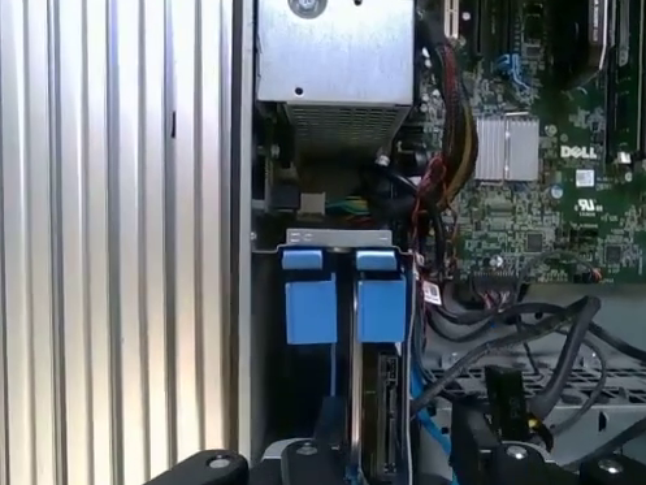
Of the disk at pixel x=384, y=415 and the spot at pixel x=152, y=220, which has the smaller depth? Closer: the disk at pixel x=384, y=415
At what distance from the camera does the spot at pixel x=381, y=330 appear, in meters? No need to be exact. About 0.22 m.
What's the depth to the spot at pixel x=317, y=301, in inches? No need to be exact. About 8 in from the camera.
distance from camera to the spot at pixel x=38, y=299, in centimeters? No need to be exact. It's 36 cm away.
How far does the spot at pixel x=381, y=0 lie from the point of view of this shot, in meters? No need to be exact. 0.21 m.
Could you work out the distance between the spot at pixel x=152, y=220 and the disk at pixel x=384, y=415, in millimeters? Looks like 223 mm.
